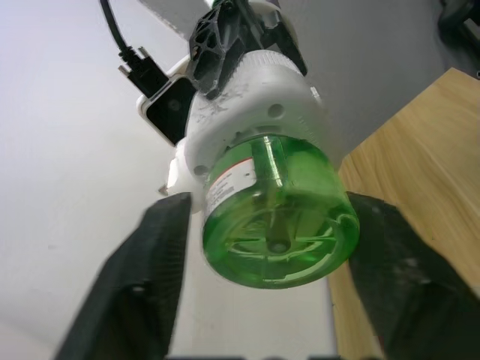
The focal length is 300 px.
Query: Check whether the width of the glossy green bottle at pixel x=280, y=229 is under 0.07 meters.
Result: Yep.
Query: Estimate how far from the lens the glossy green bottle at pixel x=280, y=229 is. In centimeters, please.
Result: I'd estimate 7.9 centimeters.
